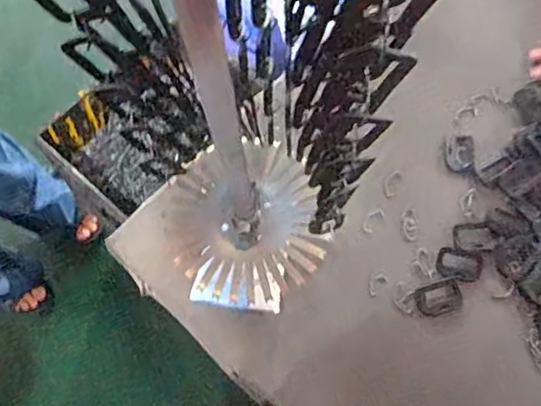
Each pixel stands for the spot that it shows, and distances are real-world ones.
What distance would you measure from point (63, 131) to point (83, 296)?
1.938 ft

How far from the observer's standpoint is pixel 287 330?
754 mm

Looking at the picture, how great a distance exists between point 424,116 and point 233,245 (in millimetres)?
360

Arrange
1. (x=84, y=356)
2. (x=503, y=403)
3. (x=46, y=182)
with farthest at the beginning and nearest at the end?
(x=84, y=356) → (x=46, y=182) → (x=503, y=403)

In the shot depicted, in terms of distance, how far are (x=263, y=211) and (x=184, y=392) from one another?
905 millimetres

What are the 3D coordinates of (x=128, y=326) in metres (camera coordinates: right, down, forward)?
(-0.368, 0.320, 1.495)

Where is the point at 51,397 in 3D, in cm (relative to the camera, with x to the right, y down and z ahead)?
(-54.9, 48.6, 144.3)

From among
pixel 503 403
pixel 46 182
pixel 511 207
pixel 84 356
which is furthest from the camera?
pixel 84 356

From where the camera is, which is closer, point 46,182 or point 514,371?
point 514,371

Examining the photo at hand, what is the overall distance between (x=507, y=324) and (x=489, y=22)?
489 millimetres

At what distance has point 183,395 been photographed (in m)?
1.47

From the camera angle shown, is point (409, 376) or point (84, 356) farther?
point (84, 356)

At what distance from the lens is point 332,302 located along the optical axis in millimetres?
771

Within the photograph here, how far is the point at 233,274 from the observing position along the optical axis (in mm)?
717

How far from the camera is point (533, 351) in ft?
2.44

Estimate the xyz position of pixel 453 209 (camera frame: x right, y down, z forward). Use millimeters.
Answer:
(258, 9, 821)

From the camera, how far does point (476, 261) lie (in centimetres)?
79.1

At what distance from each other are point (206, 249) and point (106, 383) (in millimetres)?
913

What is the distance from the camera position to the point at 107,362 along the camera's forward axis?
1.48 meters

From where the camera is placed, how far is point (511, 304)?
2.520 ft

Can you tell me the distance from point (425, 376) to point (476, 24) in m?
0.56

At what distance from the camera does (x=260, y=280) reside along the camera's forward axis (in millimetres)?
711

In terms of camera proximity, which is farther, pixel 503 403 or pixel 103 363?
pixel 103 363
